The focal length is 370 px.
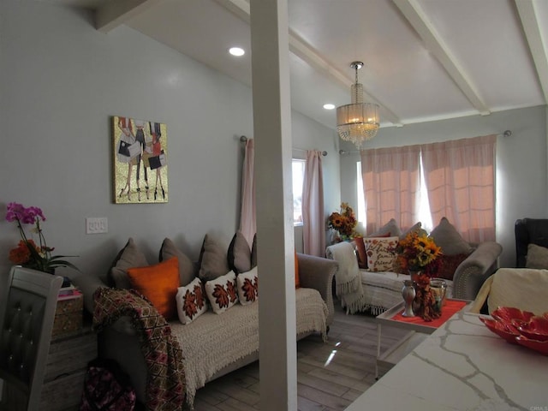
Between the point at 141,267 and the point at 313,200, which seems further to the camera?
the point at 313,200

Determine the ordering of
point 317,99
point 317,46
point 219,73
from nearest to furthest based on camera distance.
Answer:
point 317,46
point 219,73
point 317,99

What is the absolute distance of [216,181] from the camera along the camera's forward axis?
3.65 metres

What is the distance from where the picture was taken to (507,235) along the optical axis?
169 inches

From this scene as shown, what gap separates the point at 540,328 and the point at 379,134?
449 cm

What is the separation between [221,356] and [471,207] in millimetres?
3497

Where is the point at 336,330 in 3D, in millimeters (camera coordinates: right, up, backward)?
(611, -1219, -3596)

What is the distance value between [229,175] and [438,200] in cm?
269

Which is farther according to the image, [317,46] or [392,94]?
[392,94]

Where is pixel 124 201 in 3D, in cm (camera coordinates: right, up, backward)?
(-117, 3, -290)

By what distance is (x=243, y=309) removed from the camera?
2.82 meters

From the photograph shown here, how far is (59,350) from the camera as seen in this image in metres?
2.12

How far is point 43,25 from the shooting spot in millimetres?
2512

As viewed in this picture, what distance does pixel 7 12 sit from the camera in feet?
7.68

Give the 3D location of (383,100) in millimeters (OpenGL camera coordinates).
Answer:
(1248, 1199, -4230)

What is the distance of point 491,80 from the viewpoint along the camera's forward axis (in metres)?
3.52

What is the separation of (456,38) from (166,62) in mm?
2372

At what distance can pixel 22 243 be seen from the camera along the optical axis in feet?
7.45

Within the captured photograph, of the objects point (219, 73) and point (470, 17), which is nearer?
point (470, 17)

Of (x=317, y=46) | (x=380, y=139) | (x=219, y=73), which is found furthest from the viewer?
(x=380, y=139)

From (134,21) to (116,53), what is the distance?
0.93ft

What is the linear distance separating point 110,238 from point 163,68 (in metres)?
1.53

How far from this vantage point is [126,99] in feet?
9.72
